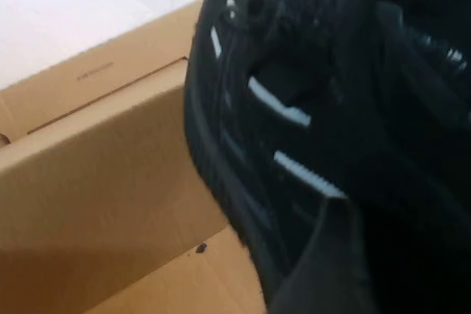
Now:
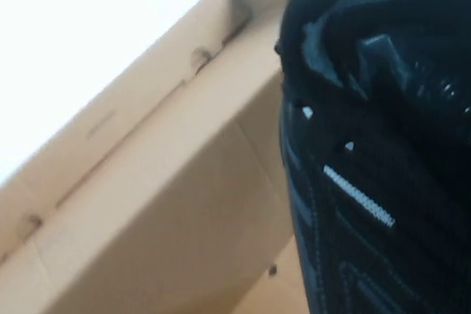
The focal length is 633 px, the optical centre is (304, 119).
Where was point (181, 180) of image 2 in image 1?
[126, 122]
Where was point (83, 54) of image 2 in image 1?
[96, 0]
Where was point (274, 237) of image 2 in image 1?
[211, 216]
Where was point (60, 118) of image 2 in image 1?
[57, 54]
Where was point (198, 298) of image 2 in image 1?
[115, 248]
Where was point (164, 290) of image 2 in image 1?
[82, 226]
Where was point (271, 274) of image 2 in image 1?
[198, 252]
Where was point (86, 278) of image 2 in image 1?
[4, 184]
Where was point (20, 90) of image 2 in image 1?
[26, 14]
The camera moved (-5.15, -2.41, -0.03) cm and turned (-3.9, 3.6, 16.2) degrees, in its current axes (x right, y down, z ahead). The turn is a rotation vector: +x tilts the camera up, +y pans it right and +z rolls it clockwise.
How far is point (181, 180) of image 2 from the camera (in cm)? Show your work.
In image 1: (126, 122)
Lens distortion: small
Corrected for the turn = (126, 122) rotated by (3.9, -3.6, -16.2) degrees = (85, 135)
Parallax in x = 85 - 181 = -96 px
Pixels from centre = 85 - 304 = -219 px
Depth = (focal length * move right - pixels from centre * move ahead) / parallax = (633 * (-5.15) - (-219) * (-0.03)) / (-96) = (-3259.95 - 6.57) / (-96) = -3266.52 / (-96) = 34.0 cm
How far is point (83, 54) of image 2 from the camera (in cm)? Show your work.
In image 1: (96, 0)
Lens distortion: small
Corrected for the turn = (96, 0) rotated by (3.9, -3.6, -16.2) degrees = (16, 23)
Parallax in x = 16 - 83 = -67 px
Pixels from centre = 16 - 304 = -288 px
Depth = (focal length * move right - pixels from centre * move ahead) / parallax = (633 * (-5.15) - (-288) * (-0.03)) / (-67) = (-3259.95 - 8.64) / (-67) = -3268.59 / (-67) = 48.8 cm
